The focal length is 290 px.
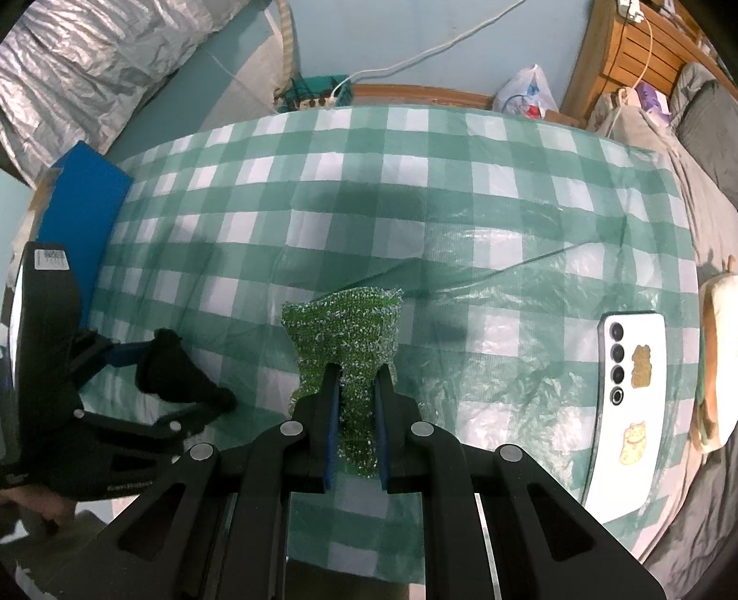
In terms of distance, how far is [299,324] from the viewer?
0.432 ft

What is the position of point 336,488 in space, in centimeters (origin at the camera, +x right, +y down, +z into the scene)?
(-2.0, 12.4, 16.3)

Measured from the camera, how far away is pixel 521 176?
18.8 cm

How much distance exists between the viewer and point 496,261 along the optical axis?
7.06 inches

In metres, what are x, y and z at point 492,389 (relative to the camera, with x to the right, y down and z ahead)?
(0.076, 0.055, 0.163)

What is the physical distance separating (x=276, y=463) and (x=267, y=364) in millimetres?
137

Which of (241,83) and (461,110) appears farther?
(241,83)

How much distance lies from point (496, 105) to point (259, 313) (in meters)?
1.179

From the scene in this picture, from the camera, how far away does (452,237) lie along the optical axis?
0.188m

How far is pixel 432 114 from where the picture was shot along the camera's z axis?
0.700ft

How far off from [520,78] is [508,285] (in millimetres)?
1048

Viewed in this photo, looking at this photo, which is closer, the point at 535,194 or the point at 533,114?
the point at 535,194

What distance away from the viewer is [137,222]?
254mm

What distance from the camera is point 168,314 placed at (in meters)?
0.215

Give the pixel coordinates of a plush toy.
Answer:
(723, 353)

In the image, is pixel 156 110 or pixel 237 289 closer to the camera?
pixel 237 289

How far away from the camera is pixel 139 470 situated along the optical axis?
92 millimetres

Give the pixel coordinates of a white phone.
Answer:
(628, 396)

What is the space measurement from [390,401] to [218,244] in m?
0.203

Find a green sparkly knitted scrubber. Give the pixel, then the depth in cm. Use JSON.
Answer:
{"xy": [345, 325], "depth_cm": 12.4}

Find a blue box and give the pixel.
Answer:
(80,202)
